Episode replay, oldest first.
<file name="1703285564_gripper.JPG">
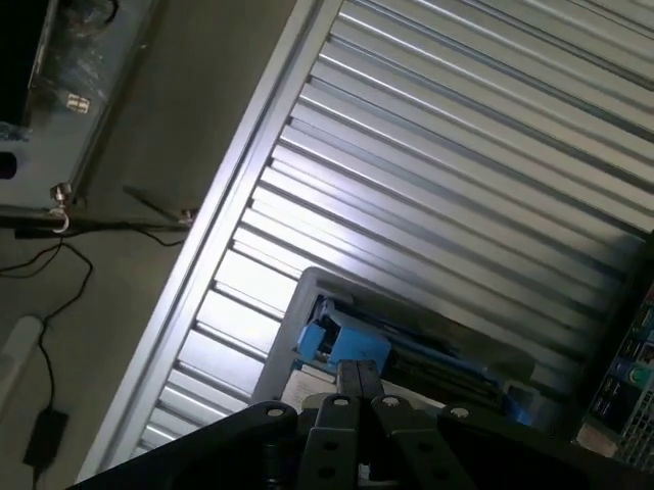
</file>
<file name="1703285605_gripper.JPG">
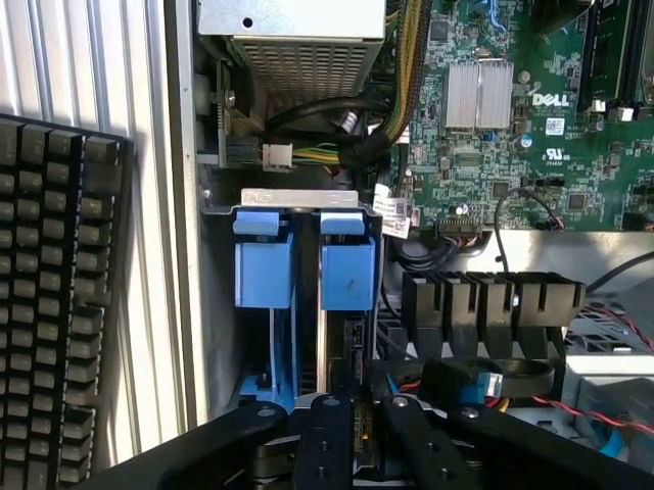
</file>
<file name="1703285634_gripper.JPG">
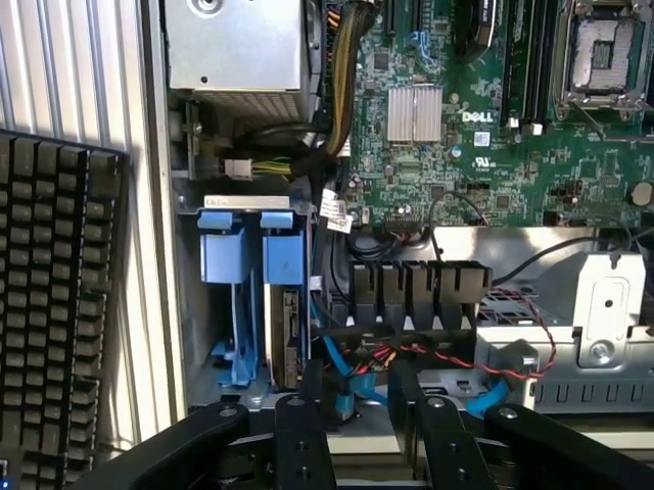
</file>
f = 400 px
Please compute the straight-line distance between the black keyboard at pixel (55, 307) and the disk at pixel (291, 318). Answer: 247 millimeters.
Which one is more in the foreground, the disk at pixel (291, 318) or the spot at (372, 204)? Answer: The disk at pixel (291, 318).
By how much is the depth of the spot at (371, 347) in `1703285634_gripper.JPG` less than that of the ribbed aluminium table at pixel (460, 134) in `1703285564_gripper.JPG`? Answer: 69 millimeters.
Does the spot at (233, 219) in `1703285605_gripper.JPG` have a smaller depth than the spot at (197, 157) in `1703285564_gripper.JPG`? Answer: Yes.
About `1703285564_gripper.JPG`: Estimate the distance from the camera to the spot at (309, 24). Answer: 350 millimeters.
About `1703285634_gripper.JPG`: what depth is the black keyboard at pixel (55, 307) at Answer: 347 millimeters.
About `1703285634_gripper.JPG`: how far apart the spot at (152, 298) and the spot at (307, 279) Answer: 225 millimeters.
